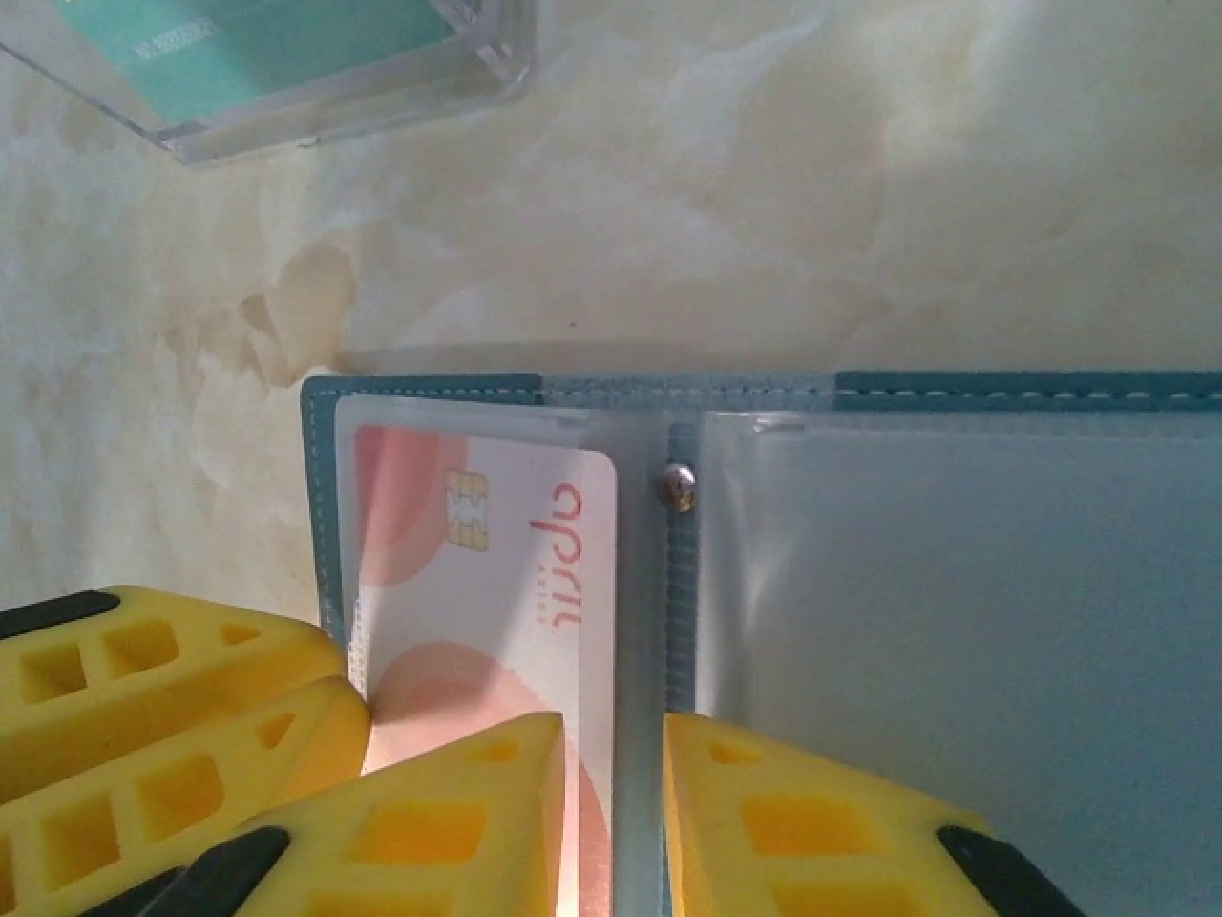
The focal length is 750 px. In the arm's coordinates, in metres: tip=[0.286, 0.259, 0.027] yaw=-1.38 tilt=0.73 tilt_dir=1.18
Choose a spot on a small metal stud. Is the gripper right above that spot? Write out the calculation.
Small metal stud: at (673, 484)
Spot straight below the gripper: (621, 747)
Gap right in the image ≈ 0.003 m
Gap up in the image ≈ 0.033 m
Image right, in the arm's axes = (cos(yaw), sin(yaw)) = (cos(-1.38), sin(-1.38)) = (0.190, -0.982)
Image up, in the arm's axes = (-sin(yaw), cos(yaw)) = (0.982, 0.190)
Move = gap right × image right + gap up × image up = 0.003 × (0.190, -0.982) + 0.033 × (0.982, 0.190) = (0.033, 0.003) m
Goal = tip + move = (0.286, 0.259) + (0.033, 0.003) = (0.319, 0.262) m
Length of the move = √(0.033² + 0.003²) = 0.033 m
Lined up (within 0.02 m)? 0.033 ≥ 0.02, so no
